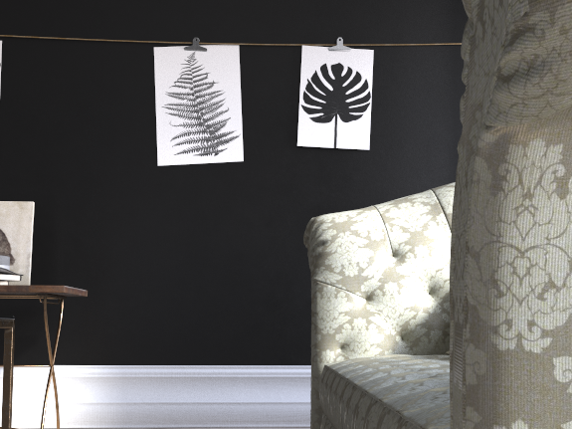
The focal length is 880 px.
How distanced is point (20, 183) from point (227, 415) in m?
1.66

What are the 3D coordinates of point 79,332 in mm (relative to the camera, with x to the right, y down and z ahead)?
(-1096, 631, 4732)

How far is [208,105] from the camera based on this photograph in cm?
491

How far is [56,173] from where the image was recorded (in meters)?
4.83

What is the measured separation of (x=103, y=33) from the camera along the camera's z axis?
494 centimetres

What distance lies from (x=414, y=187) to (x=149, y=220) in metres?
1.46

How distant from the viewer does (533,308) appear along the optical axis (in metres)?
0.72

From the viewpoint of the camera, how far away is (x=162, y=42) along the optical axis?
194 inches

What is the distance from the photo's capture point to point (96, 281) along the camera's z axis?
477 centimetres

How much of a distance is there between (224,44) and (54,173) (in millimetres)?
1160

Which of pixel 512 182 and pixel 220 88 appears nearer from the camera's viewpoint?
pixel 512 182

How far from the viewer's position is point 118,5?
16.3 ft

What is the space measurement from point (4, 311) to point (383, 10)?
264 cm

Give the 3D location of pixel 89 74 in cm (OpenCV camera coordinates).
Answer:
(-107, -76, 491)

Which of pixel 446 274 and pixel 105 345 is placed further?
pixel 105 345

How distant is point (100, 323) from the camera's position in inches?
187

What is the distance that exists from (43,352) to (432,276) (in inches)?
101

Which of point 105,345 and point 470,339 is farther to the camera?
point 105,345

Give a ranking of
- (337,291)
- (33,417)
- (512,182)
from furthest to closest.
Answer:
(33,417), (337,291), (512,182)

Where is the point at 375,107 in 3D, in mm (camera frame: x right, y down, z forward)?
(503, -594, 4951)

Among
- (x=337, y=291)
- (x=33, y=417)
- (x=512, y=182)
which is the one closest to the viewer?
(x=512, y=182)

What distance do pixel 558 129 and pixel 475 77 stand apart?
9 centimetres

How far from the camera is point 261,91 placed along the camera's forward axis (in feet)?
16.2
